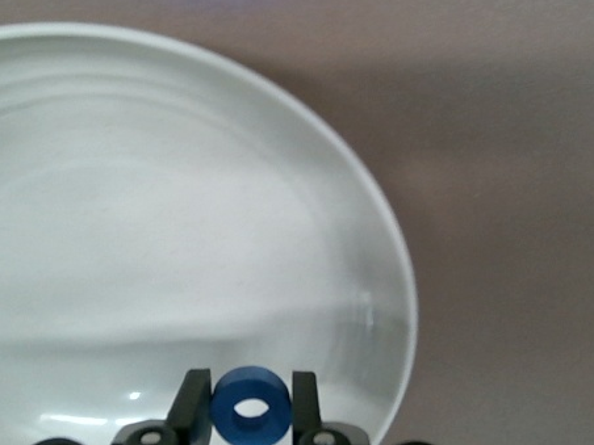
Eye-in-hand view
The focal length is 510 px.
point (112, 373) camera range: 17.9 centimeters
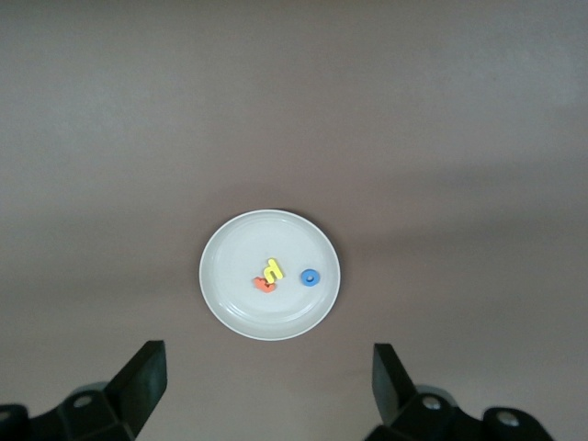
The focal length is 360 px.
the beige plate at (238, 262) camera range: 51.0 centimeters
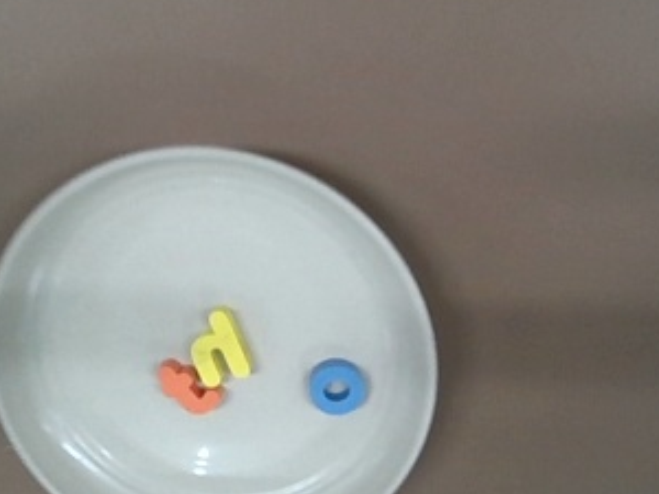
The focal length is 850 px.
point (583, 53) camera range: 33.8 centimeters
